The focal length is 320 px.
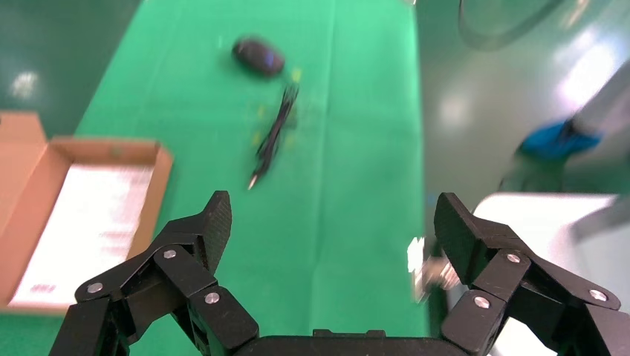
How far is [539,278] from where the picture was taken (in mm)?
104

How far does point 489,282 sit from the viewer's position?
9.4 centimetres

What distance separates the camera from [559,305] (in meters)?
0.095

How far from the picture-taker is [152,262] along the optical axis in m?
0.107

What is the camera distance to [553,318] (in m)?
0.098

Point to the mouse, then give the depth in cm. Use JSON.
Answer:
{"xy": [258, 55], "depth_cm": 55.7}
